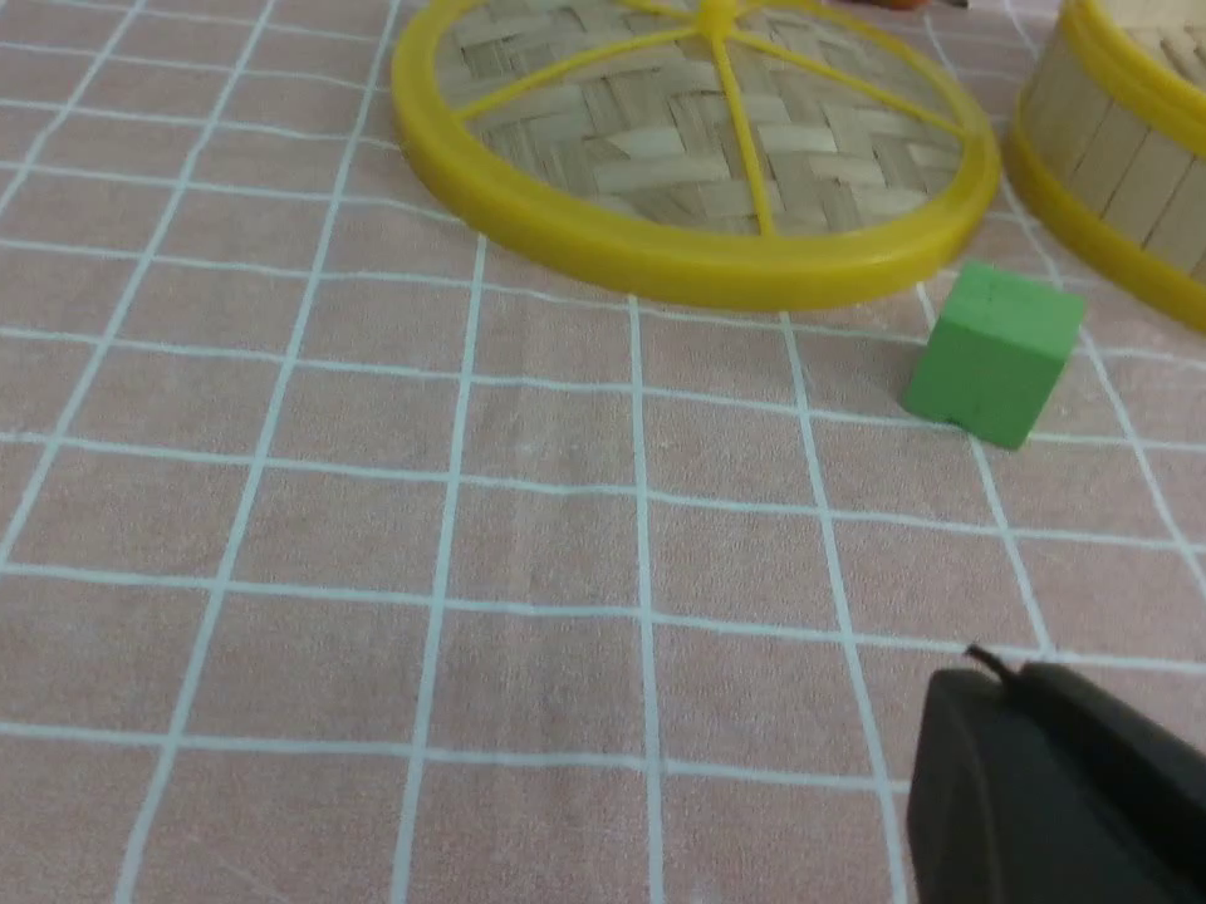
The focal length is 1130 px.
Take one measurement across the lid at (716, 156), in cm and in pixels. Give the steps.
Real size ≈ 21.5 cm
Endpoints: (406, 156), (999, 156)
Size in pixels = 999 − 406 = 593 px
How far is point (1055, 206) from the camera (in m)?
0.408
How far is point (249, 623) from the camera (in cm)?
25.0
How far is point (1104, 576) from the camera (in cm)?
29.2
